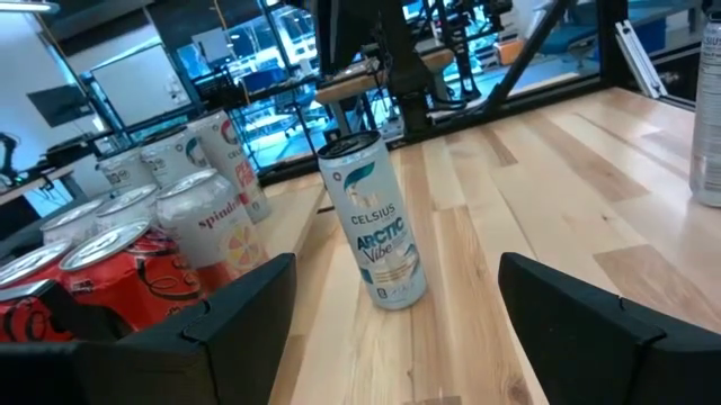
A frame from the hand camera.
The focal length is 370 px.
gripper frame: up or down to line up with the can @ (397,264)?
Down.
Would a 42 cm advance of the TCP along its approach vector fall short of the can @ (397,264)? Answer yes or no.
No.
